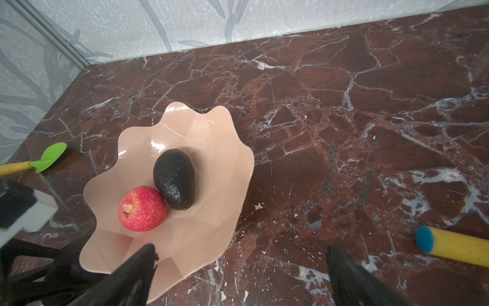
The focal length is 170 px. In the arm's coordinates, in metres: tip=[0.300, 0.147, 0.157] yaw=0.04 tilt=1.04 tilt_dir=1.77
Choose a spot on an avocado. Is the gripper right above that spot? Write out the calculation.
Avocado: at (174, 173)
Spot straight below the gripper: (267, 260)
Gap right in the image ≈ -0.116 m
Gap up in the image ≈ 0.100 m
Image right, in the arm's axes = (cos(yaw), sin(yaw)) = (cos(0.04), sin(0.04)) = (0.999, 0.040)
Image up, in the arm's axes = (-sin(yaw), cos(yaw)) = (-0.040, 0.999)
Move = gap right × image right + gap up × image up = -0.116 × (0.999, 0.040) + 0.100 × (-0.040, 0.999) = (-0.120, 0.095) m
Goal = tip + move = (0.300, 0.147) + (-0.120, 0.095) = (0.180, 0.242) m
Length of the move = √((-0.120)² + 0.095²) = 0.153 m
Lined up (within 0.02 m)? 0.153 ≥ 0.02, so no
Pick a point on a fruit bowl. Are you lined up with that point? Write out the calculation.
Fruit bowl: at (191, 239)
Spot straight below the gripper: (267, 260)
Gap right in the image ≈ -0.098 m
Gap up in the image ≈ 0.024 m
Image right, in the arm's axes = (cos(yaw), sin(yaw)) = (cos(0.04), sin(0.04)) = (0.999, 0.040)
Image up, in the arm's axes = (-sin(yaw), cos(yaw)) = (-0.040, 0.999)
Move = gap right × image right + gap up × image up = -0.098 × (0.999, 0.040) + 0.024 × (-0.040, 0.999) = (-0.099, 0.020) m
Goal = tip + move = (0.300, 0.147) + (-0.099, 0.020) = (0.201, 0.167) m
Length of the move = √((-0.099)² + 0.020²) = 0.101 m
Lined up (within 0.02 m)? 0.101 ≥ 0.02, so no
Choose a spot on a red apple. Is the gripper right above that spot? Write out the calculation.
Red apple: at (143, 204)
Spot straight below the gripper: (267, 260)
Gap right in the image ≈ -0.150 m
Gap up in the image ≈ 0.060 m
Image right, in the arm's axes = (cos(yaw), sin(yaw)) = (cos(0.04), sin(0.04)) = (0.999, 0.040)
Image up, in the arm's axes = (-sin(yaw), cos(yaw)) = (-0.040, 0.999)
Move = gap right × image right + gap up × image up = -0.150 × (0.999, 0.040) + 0.060 × (-0.040, 0.999) = (-0.152, 0.054) m
Goal = tip + move = (0.300, 0.147) + (-0.152, 0.054) = (0.148, 0.201) m
Length of the move = √((-0.152)² + 0.054²) = 0.161 m
Lined up (within 0.02 m)? 0.161 ≥ 0.02, so no
